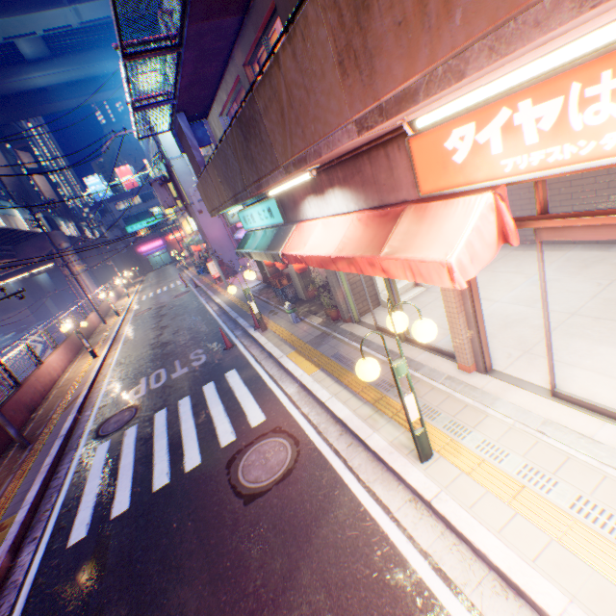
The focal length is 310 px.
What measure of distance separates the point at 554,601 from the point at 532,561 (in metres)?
0.30

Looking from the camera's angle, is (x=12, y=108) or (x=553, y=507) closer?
(x=553, y=507)

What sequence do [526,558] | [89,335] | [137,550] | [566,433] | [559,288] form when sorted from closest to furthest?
[526,558]
[566,433]
[137,550]
[559,288]
[89,335]

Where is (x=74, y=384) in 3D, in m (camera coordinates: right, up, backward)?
(-10.05, -3.30, -13.27)

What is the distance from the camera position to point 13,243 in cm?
3077

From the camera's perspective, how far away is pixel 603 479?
3375mm

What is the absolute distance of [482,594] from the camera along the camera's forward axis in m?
3.05

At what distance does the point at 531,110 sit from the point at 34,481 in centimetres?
1145

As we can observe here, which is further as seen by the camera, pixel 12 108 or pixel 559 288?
pixel 12 108

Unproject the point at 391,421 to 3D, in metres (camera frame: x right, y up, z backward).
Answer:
(1.40, -1.90, -5.19)

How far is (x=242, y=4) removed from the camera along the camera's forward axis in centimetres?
566

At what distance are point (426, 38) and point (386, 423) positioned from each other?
4.90m

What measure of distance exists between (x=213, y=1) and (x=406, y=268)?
226 inches

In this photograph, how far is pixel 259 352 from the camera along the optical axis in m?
9.95

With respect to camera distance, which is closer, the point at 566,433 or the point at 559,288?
the point at 566,433

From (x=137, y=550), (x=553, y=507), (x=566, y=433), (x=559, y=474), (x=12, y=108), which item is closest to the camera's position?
(x=553, y=507)

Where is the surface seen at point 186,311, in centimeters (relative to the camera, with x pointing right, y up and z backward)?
(-763, -21, -1931)

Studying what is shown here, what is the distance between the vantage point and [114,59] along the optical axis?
35438 millimetres

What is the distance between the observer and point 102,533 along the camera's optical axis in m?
5.51

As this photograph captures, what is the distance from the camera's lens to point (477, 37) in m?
1.85

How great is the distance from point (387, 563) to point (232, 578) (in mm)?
2050

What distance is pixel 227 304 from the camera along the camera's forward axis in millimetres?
16234

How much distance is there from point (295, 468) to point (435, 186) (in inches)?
191
